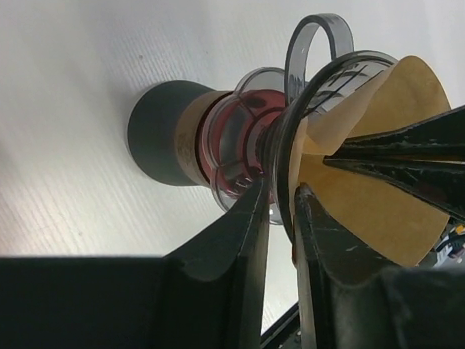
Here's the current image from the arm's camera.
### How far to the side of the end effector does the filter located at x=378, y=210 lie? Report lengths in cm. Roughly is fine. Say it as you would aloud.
four centimetres right

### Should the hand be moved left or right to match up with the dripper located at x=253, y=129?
left

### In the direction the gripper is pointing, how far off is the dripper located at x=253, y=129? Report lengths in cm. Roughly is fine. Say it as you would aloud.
seven centimetres

